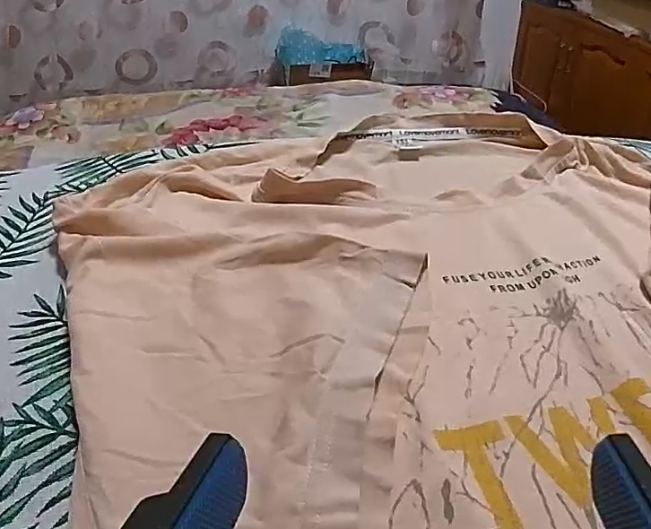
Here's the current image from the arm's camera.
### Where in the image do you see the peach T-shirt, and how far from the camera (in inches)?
<254, 330>, 9.5 in

